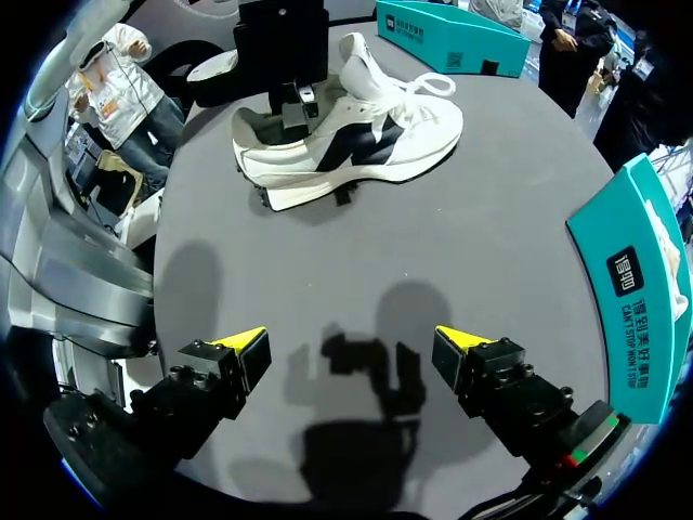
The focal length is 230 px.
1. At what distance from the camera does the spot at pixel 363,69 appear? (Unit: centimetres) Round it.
roughly 16 cm
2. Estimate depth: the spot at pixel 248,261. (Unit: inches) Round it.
roughly 10 in
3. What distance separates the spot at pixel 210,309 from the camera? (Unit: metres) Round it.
roughly 0.23 m
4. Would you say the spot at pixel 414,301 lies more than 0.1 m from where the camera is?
yes
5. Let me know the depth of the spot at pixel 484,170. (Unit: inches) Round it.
roughly 10 in
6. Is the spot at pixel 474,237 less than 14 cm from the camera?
no
